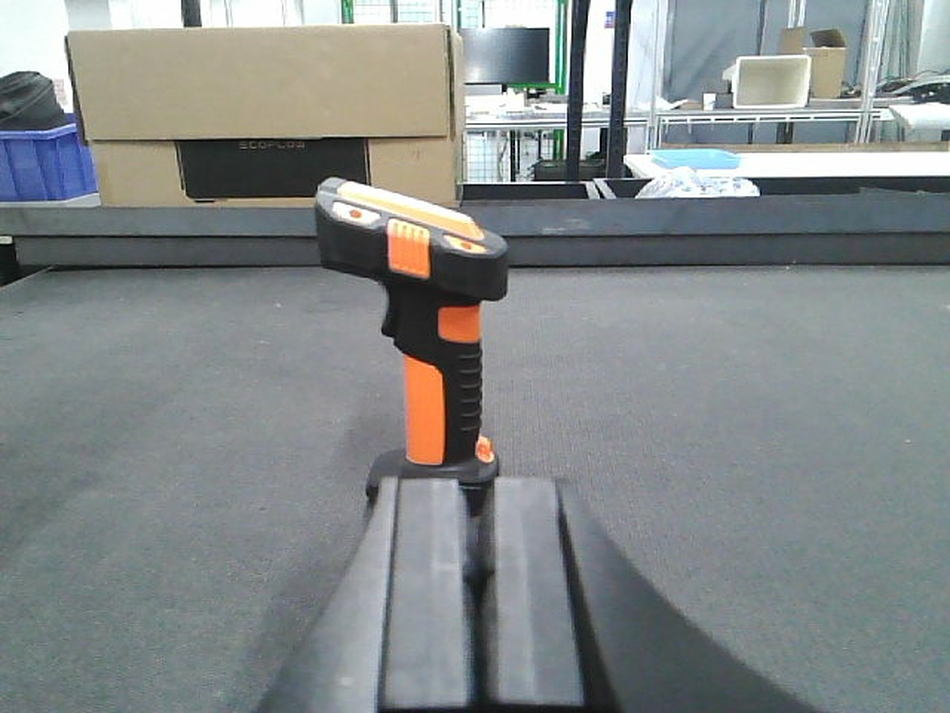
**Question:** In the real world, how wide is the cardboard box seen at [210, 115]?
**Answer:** around 8.6 in

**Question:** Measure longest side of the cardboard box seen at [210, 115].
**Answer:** around 19.4 in

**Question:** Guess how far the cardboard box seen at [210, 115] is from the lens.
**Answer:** around 37.4 in

